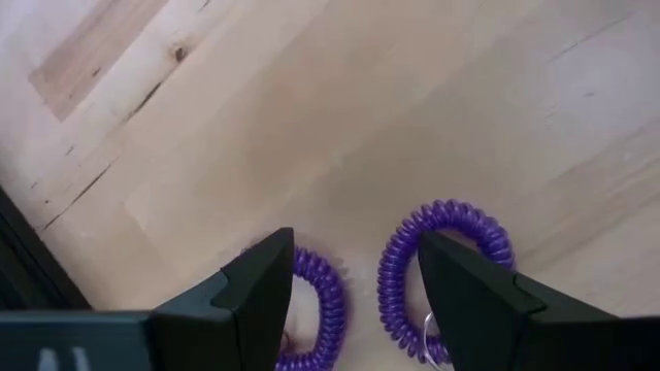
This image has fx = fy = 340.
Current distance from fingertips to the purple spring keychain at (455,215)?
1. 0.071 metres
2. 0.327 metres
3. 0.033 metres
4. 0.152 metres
3. 0.033 metres
